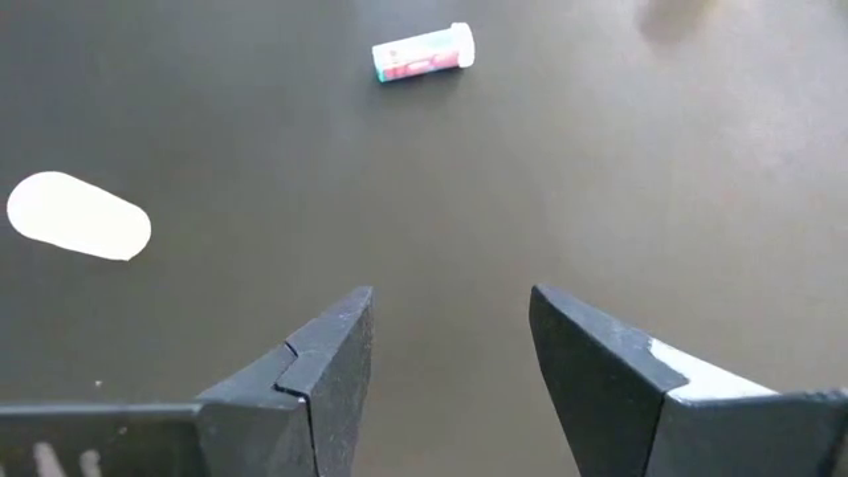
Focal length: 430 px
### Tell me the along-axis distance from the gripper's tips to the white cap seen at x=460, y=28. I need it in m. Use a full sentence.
The white cap seen at x=460, y=28 lies ahead of the gripper tips, along the gripper axis, by 0.208 metres.

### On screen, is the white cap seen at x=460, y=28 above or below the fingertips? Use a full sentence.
The white cap seen at x=460, y=28 appears above the fingertips in the picture.

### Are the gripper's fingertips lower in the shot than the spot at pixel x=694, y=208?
Yes.

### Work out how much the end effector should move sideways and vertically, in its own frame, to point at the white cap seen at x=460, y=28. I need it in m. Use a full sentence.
The in-plane displacement from the gripper axis to the white cap seen at x=460, y=28 amounts to 0.014 metres to the right and 0.084 metres up.

